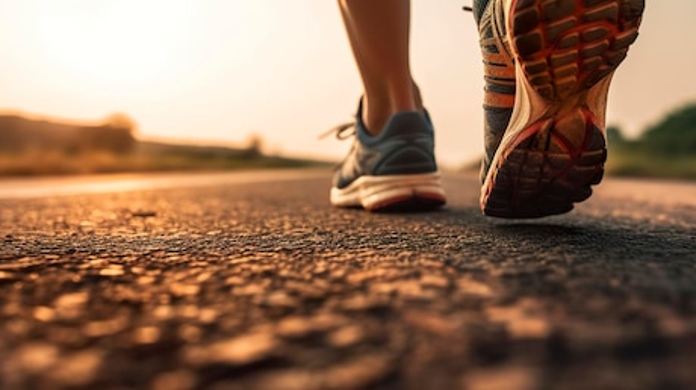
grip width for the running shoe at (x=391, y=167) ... 11.3 cm
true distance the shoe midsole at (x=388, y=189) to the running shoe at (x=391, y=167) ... 2.4 cm
